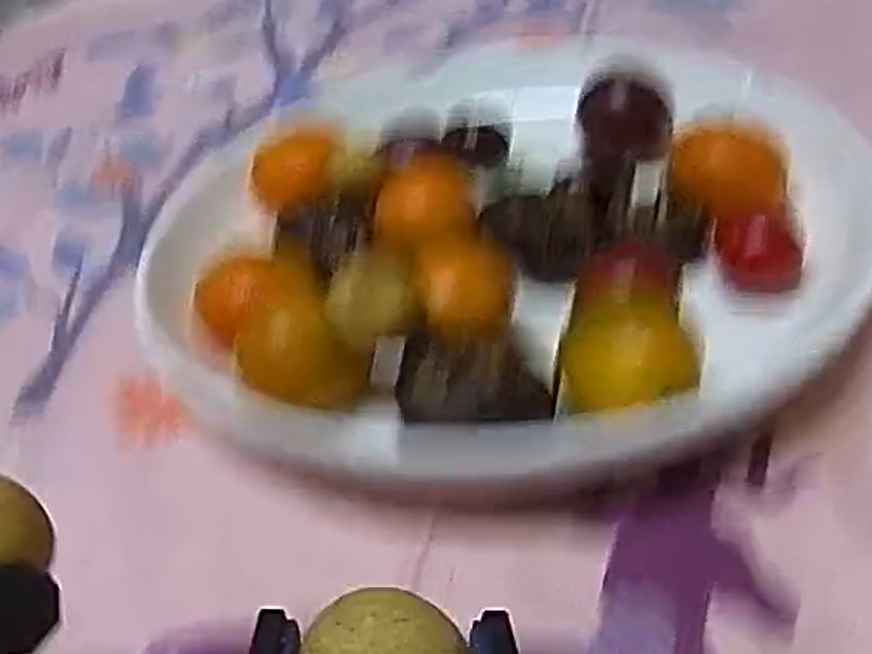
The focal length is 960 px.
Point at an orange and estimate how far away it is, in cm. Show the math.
Location: (426, 200)
Edge pixels: (375, 209), (473, 195)
Size in pixels = sqrt((473 - 375)^2 + (209 - 195)^2) = 99 px
Real size: about 3.2 cm
Depth = focal length * real size / size in pixels = 960 * 3.2 / 99 = 31.0 cm
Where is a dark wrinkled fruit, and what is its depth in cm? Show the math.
Location: (443, 383)
Edge pixels: (397, 380), (544, 380)
Size in pixels = 544 - 397 = 147 px
Real size: about 3.8 cm
Depth = focal length * real size / size in pixels = 960 * 3.8 / 147 = 24.8 cm
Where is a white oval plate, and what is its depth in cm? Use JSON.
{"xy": [847, 194], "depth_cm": 28.5}
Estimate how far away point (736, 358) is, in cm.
26.6
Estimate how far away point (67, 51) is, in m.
0.622
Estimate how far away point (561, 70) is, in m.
0.394
